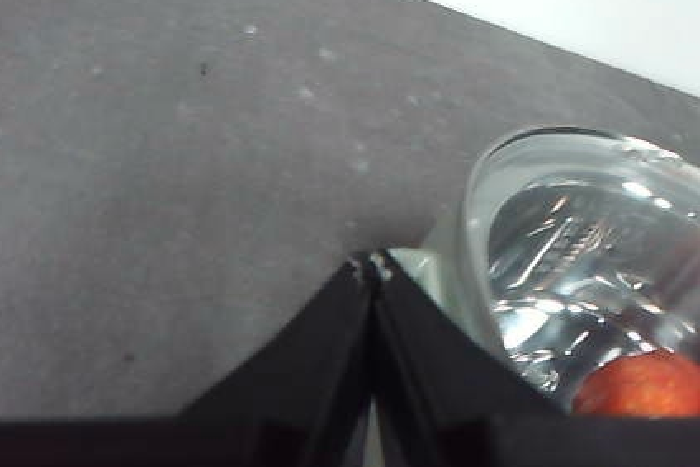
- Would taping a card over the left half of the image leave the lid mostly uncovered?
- Yes
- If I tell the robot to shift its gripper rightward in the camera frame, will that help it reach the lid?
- Yes
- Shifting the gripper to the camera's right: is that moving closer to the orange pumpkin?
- Yes
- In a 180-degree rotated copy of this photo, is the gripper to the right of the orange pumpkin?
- Yes
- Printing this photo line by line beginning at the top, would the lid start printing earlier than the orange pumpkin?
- Yes
